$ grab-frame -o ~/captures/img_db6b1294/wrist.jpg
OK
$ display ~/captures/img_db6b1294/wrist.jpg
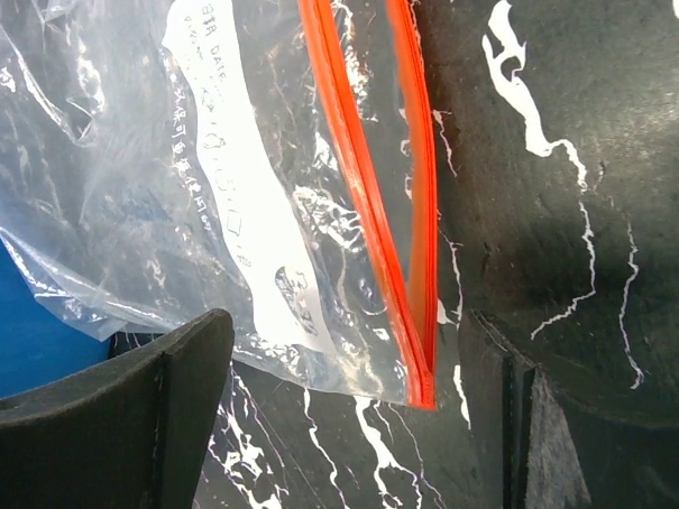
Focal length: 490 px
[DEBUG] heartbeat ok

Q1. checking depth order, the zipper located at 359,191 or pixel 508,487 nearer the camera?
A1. Pixel 508,487.

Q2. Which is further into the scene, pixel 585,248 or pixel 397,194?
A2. Pixel 397,194.

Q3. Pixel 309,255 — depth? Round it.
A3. 16 cm.

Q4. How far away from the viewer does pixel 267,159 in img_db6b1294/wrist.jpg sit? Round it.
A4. 16 cm.

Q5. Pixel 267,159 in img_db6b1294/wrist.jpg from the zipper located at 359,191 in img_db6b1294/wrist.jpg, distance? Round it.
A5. 4 cm.

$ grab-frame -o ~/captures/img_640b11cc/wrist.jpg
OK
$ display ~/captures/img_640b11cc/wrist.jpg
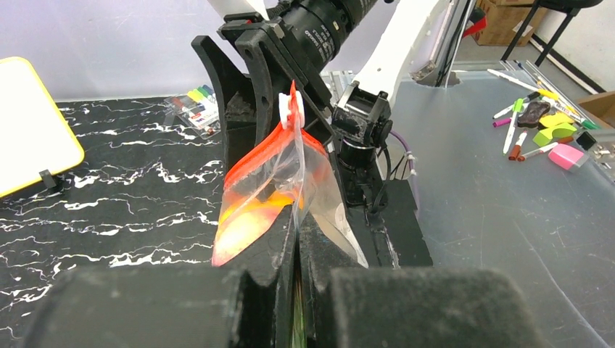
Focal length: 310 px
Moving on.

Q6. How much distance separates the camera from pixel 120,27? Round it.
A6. 61 cm.

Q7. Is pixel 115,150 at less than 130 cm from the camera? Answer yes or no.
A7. Yes.

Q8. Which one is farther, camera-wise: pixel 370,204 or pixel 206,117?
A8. Pixel 206,117.

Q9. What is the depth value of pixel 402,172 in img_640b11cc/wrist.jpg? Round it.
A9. 56 cm.

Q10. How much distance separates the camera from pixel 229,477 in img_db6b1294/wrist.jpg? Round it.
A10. 30 cm.

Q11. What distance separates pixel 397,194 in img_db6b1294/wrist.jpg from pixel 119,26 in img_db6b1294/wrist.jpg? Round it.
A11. 19 cm.

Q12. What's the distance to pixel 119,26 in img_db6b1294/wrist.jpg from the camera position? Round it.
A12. 27 cm.

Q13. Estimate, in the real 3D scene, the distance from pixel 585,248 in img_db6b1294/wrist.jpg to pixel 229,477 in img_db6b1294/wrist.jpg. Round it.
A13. 25 cm.

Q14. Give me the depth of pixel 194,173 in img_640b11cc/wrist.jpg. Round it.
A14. 55 cm.

